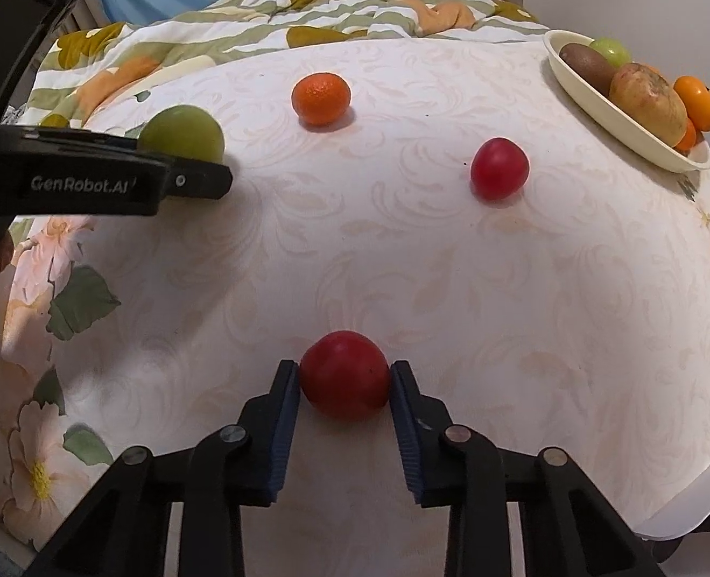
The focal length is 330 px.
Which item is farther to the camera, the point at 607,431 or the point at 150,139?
the point at 150,139

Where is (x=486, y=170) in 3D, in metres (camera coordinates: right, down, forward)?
(0.065, -0.058, 0.147)

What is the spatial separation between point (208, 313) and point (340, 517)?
4.16 inches

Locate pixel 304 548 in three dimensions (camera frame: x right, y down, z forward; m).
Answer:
(-0.018, 0.102, 0.099)

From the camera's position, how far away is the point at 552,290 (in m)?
0.14

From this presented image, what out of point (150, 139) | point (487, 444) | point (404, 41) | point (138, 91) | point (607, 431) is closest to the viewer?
point (487, 444)

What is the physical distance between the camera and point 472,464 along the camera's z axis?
66 millimetres

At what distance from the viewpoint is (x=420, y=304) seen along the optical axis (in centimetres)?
14.0

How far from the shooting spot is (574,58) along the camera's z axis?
17.8 cm

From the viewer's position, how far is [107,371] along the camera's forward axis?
13.1cm

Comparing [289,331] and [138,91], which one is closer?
[289,331]

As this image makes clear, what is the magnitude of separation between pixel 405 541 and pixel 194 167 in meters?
0.18

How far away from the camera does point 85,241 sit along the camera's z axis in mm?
165

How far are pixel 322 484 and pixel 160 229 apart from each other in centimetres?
15.7

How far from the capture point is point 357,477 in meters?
0.11

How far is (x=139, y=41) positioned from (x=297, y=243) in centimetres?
85.1

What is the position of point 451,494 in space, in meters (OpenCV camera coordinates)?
(0.023, 0.048, 0.064)

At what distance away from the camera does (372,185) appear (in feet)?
0.55

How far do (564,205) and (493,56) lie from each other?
0.603 feet

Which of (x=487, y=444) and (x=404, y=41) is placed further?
(x=404, y=41)

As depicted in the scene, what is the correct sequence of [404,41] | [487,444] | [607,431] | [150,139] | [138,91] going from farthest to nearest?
1. [138,91]
2. [404,41]
3. [150,139]
4. [607,431]
5. [487,444]

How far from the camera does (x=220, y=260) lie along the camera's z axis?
0.15 metres

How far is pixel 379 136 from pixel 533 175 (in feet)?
0.31
